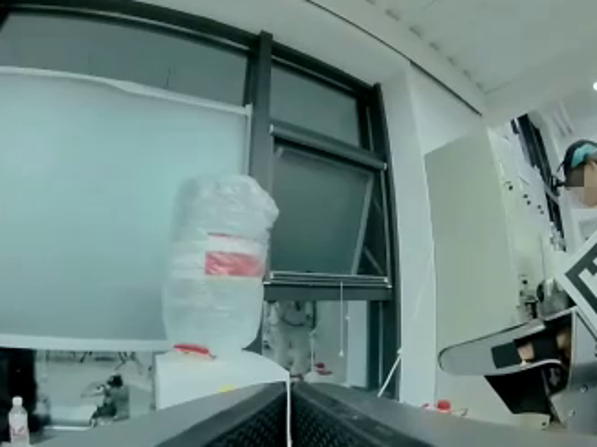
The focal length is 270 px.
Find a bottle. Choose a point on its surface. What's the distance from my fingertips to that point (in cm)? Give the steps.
Where the fingertips would meet: at (308, 375), depth ≈ 11.0 cm
Bottle: at (215, 294), depth ≈ 68.5 cm
Forward = object depth - fingertip depth = 68.5 - 11.0 = 57.5 cm
Right of the fingertips ≈ -19.8 cm
Down from the fingertips ≈ 6.3 cm
Total distance = √(forward² + right² + down²) = √(57.5² + (-19.8)² + 6.3²) = 61.1 cm
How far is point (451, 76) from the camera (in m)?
2.01
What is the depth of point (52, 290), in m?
1.01
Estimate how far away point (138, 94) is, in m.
1.27
